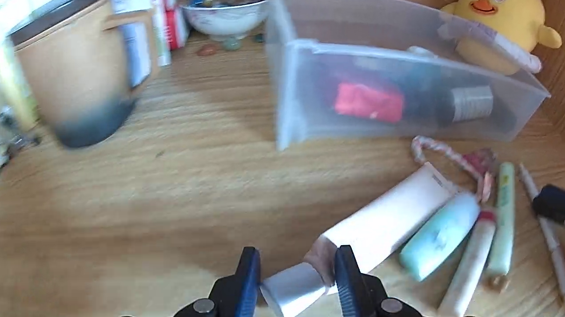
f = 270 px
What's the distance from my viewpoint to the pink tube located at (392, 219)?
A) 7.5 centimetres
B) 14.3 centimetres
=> B) 14.3 centimetres
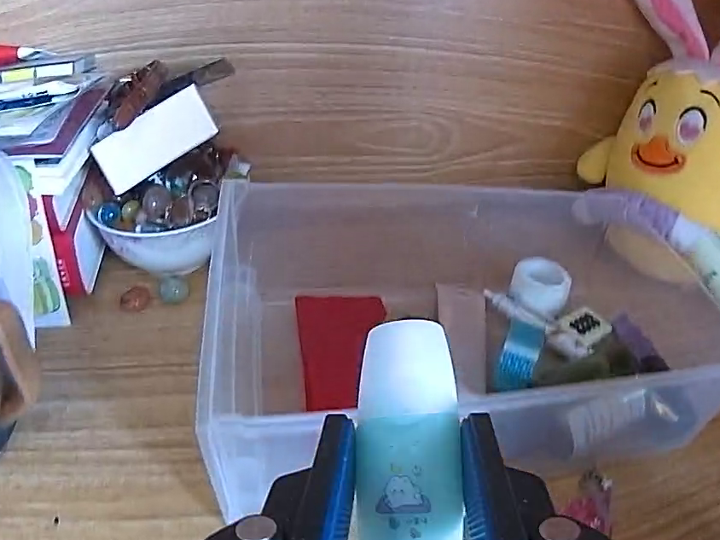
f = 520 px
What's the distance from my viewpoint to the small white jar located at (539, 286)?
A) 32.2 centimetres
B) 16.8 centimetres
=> A) 32.2 centimetres
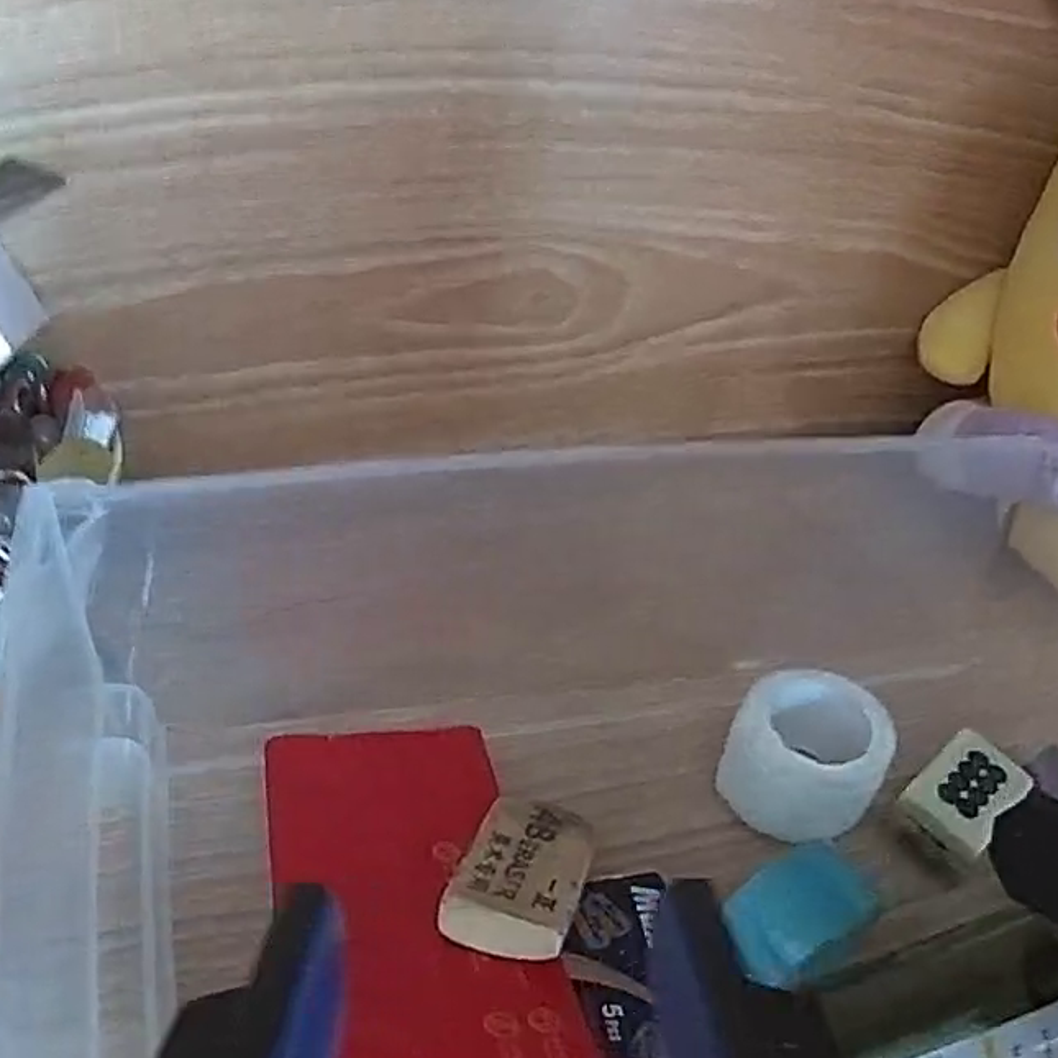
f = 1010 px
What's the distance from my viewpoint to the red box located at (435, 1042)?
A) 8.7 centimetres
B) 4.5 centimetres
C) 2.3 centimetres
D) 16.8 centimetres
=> D) 16.8 centimetres
